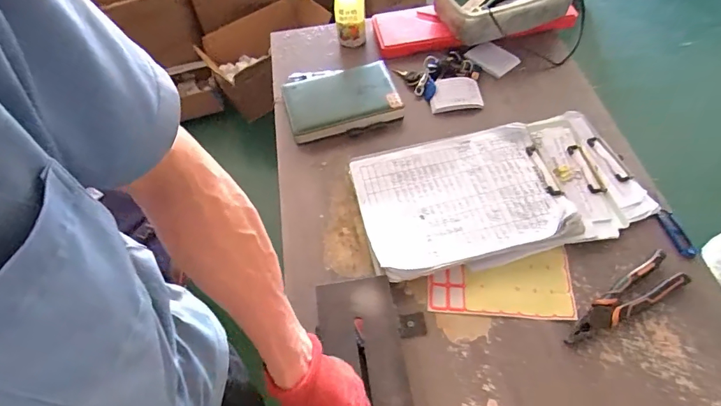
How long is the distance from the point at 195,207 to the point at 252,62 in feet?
4.504

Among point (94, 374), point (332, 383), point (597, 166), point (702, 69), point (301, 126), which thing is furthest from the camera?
point (702, 69)

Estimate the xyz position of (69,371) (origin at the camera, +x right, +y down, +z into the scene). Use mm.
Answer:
(-149, 86, 226)

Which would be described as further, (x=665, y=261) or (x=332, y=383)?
(x=665, y=261)

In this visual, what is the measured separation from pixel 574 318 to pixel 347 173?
15.60 inches

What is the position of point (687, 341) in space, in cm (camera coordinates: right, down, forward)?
(41.5, 17.5, 56.5)

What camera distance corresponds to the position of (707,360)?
1.811 ft

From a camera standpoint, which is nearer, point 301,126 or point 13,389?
point 13,389

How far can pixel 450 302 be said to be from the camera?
62.0 centimetres

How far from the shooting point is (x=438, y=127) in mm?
783

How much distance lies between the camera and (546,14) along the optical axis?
84.2 centimetres

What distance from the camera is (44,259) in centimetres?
19.8

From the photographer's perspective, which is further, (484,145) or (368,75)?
(368,75)

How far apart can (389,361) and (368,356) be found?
27 millimetres

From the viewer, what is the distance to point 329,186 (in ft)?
2.447

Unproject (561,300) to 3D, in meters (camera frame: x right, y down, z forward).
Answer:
(0.272, 0.131, 0.602)

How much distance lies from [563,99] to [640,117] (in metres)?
1.324

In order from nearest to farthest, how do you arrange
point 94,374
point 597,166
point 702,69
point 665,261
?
point 94,374 < point 665,261 < point 597,166 < point 702,69

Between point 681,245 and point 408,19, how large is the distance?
628 millimetres

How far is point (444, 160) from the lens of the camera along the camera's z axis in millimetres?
711

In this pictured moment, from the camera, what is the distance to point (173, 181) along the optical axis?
0.337 meters

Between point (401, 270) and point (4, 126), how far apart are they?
48.5 centimetres

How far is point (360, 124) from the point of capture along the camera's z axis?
30.88 inches
